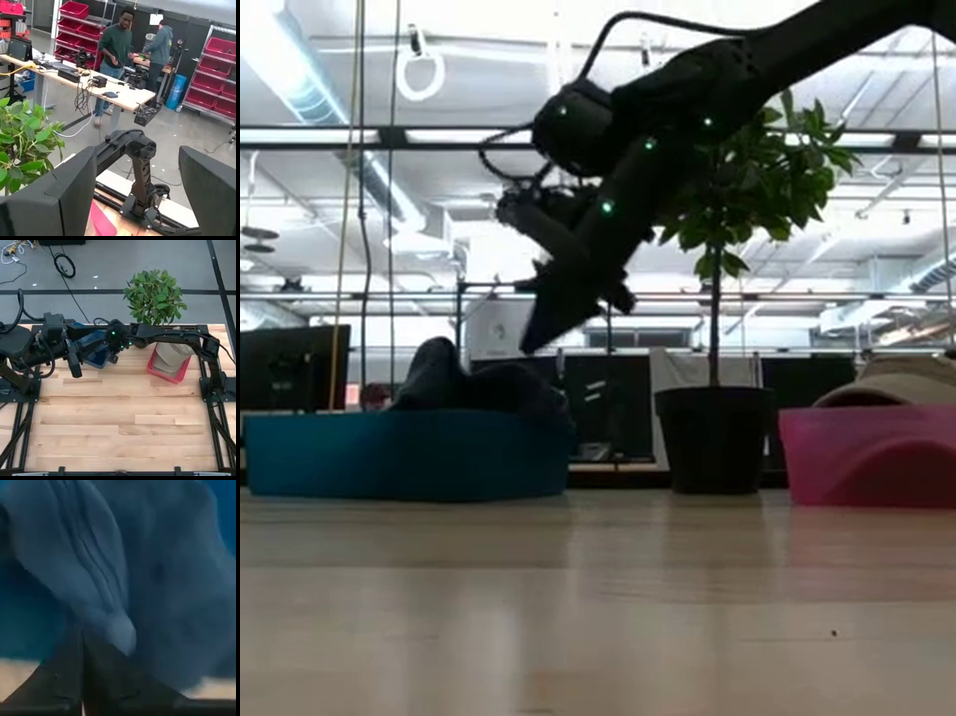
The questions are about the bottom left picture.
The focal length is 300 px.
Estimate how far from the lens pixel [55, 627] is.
From the viewpoint of this photo, pixel [55, 627] is 22.4 centimetres away.
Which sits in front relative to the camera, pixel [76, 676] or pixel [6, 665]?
In the depth comparison of pixel [76, 676] and pixel [6, 665], the closer one is pixel [76, 676].
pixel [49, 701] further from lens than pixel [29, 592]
No
